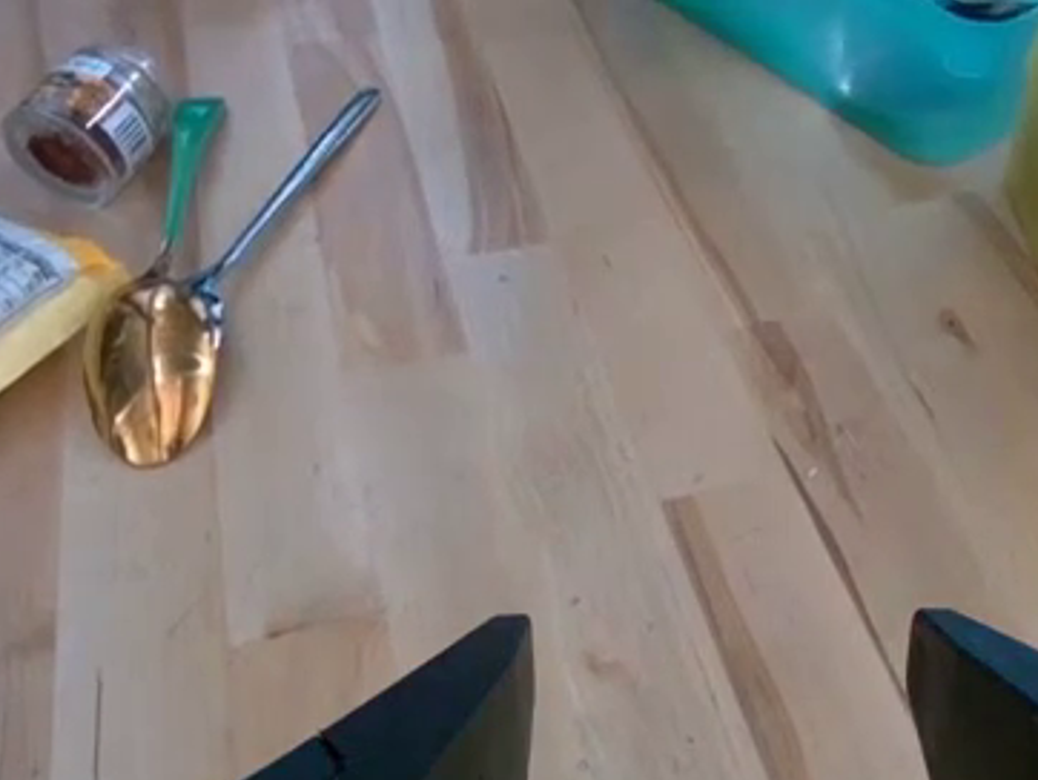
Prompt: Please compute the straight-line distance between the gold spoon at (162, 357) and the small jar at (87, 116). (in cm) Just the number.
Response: 11.3

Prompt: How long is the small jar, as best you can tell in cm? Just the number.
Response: 6.4

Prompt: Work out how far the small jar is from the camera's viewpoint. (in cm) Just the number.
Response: 34.3

